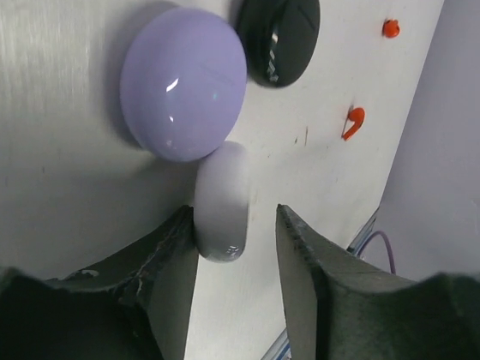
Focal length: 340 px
Query: Quick one: depth of the lavender case @ (183, 82)?
Result: about 9.7cm
Query: Give me the depth of the white case @ (218, 190).
Result: about 11.4cm
Query: Can u tell how long the white case @ (218, 190) is
Result: about 4.2cm
